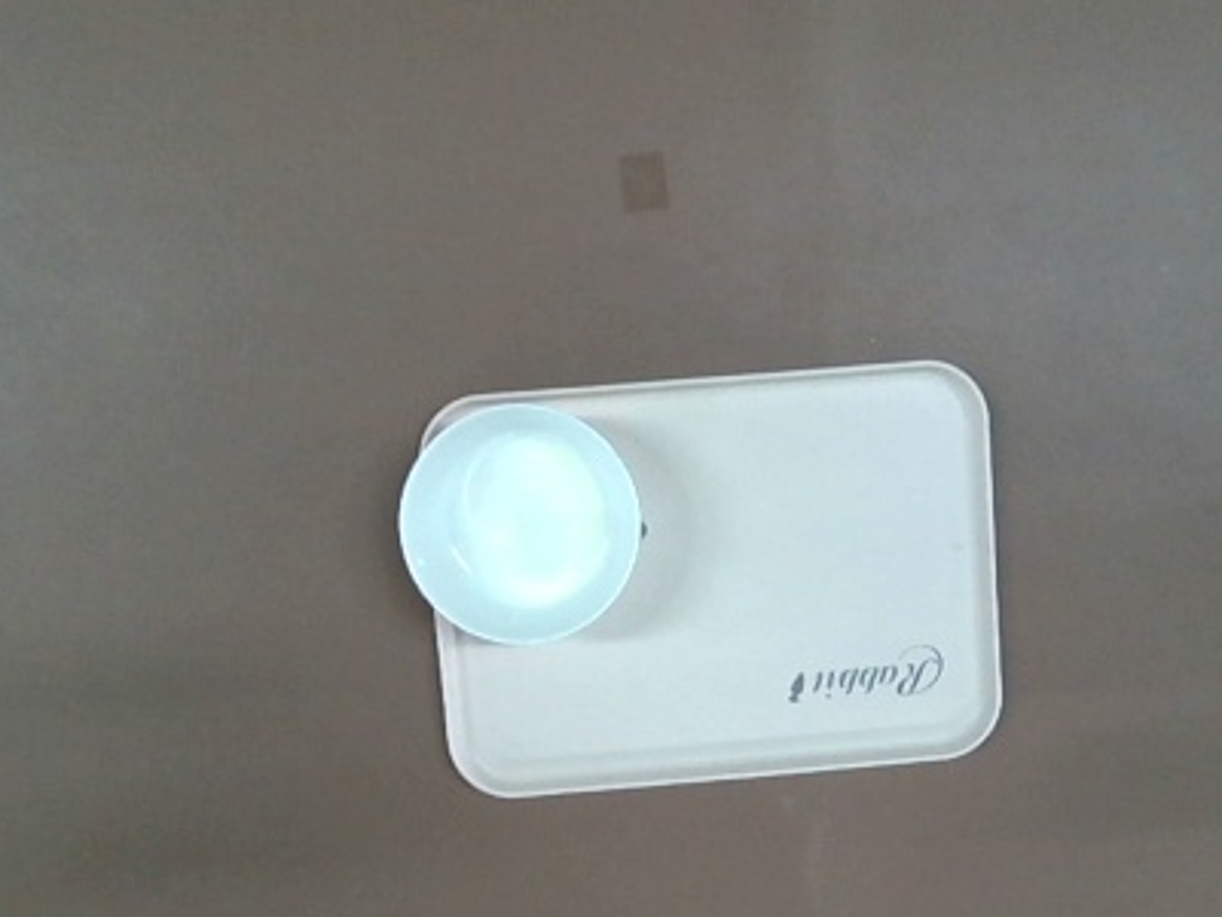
Q: Work out how far the white bowl at (x=523, y=511) is from the camera's viewpoint.
A: Around 62.2 centimeters
Q: How wide is the white bowl at (x=523, y=511) from the gripper's point of view?
A: Around 12.0 centimeters
